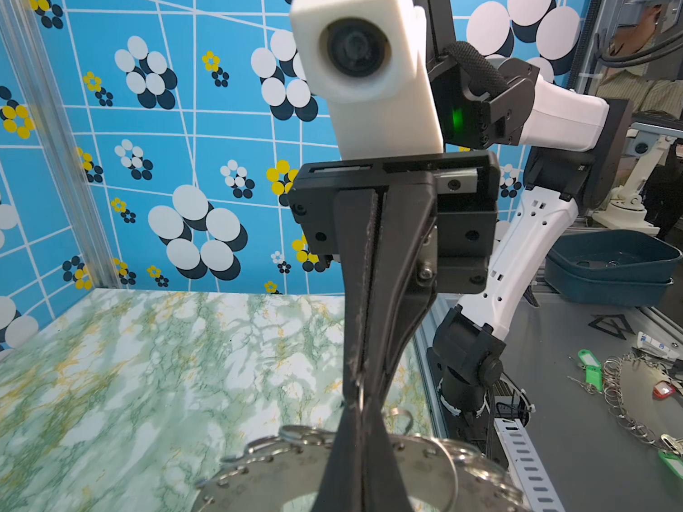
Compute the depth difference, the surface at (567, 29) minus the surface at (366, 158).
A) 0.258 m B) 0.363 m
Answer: B
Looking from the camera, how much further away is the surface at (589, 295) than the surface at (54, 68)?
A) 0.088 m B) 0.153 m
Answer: A
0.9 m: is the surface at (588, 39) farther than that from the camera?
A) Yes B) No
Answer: B
